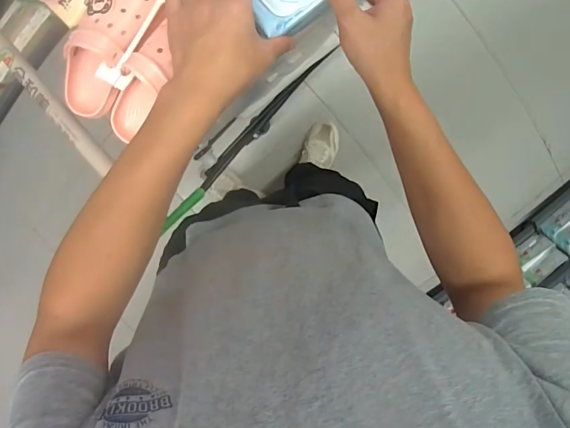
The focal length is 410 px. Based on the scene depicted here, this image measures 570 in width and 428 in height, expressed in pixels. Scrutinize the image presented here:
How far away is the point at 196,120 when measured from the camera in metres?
0.315

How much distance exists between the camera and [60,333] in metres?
0.277

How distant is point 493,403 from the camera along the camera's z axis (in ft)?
0.634

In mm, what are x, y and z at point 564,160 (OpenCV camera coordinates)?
(1039, -225, 1273)

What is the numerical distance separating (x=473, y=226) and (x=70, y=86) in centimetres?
45.8

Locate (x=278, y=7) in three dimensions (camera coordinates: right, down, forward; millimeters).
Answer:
(-3, -197, 361)

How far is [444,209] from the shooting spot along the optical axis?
34.9cm

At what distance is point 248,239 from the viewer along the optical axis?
1.335 feet

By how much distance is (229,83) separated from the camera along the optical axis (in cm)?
32.1

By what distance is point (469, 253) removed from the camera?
34.7 cm

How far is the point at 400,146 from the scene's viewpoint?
1.195 ft

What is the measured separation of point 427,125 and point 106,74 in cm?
31.5

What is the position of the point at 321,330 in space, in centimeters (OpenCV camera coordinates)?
(2.5, 7.5, 26.3)

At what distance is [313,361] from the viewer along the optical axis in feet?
0.778

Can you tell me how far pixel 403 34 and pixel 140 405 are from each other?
34.7 centimetres

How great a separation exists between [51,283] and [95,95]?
244 millimetres
